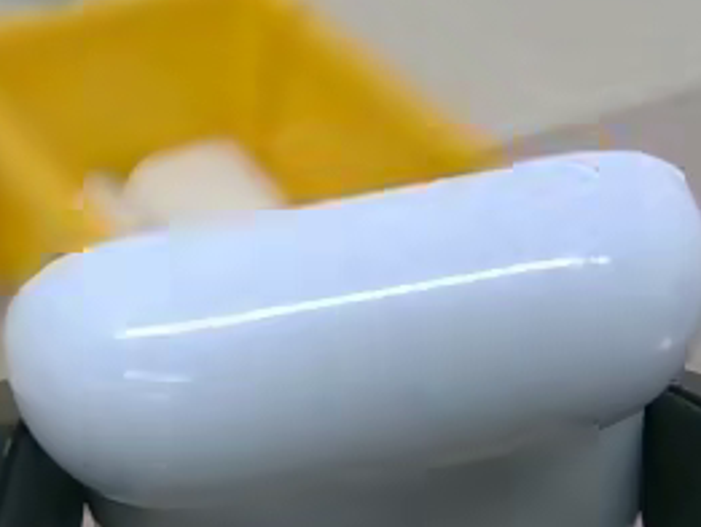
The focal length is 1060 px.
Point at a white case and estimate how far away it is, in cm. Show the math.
Pixel: (363, 380)
Opposite edges: (71, 472), (682, 362)
Apparent span = sqrt((682 - 71)**2 + (472 - 362)**2) = 621 px
Actual span ~ 4.6 cm
Depth = focal length * actual span / apparent span = 1060 * 4.6 / 621 = 7.9 cm
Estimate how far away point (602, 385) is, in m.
0.076
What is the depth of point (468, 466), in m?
0.085
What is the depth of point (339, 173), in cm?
31.0
